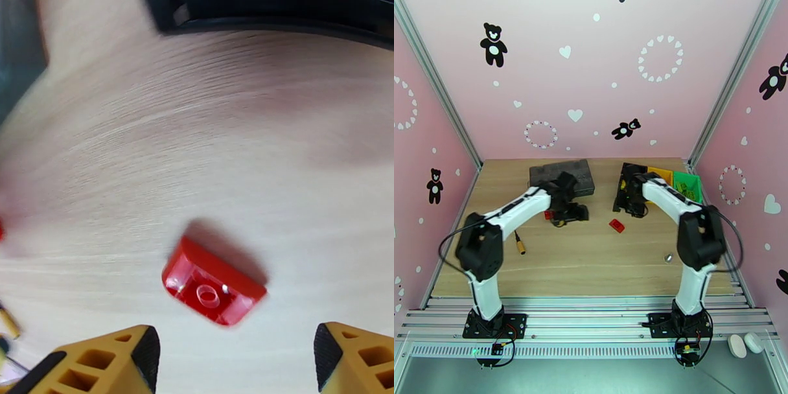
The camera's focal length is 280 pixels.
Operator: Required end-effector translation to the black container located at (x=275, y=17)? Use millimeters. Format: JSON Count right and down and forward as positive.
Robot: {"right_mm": 16, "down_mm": -111, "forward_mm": 58}
